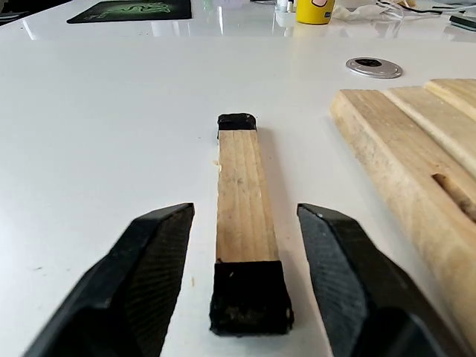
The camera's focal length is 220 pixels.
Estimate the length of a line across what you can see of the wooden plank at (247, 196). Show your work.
Physical size ~ 2.6 cm
Opposite edges: (219, 196), (268, 196)
Apparent size = 268 - 219 = 49 px
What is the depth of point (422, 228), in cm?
8.8
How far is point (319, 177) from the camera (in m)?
0.13
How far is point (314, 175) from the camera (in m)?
0.13
